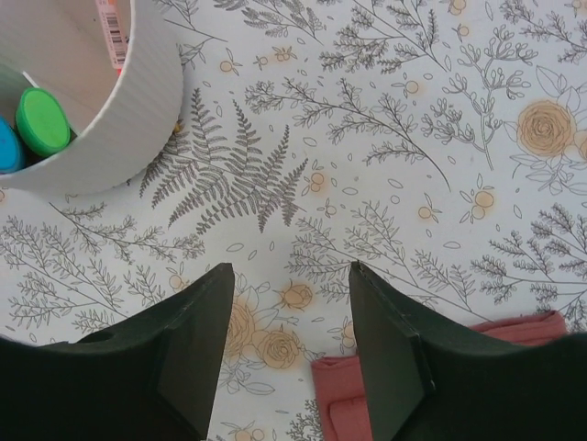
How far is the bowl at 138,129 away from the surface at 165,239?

Looks like 3.5 inches.

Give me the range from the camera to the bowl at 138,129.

About 7.8 inches.

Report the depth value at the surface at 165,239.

About 10.2 inches.

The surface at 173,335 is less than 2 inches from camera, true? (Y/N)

N.

